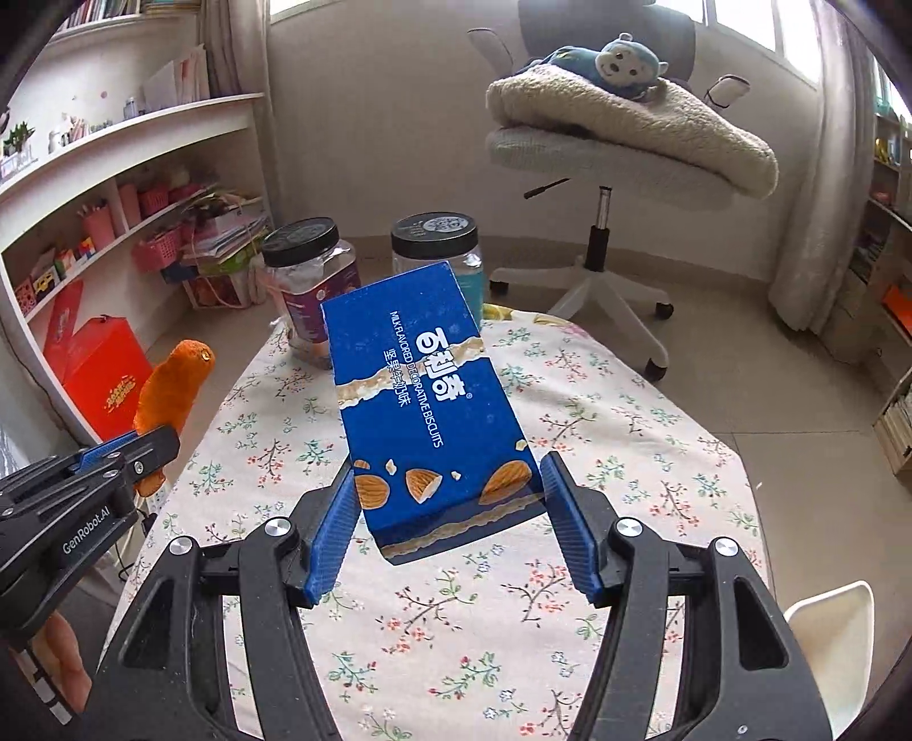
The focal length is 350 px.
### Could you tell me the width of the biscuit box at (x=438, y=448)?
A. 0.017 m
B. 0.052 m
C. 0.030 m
B.

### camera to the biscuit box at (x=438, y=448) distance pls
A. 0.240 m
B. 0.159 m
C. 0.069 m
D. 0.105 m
D.

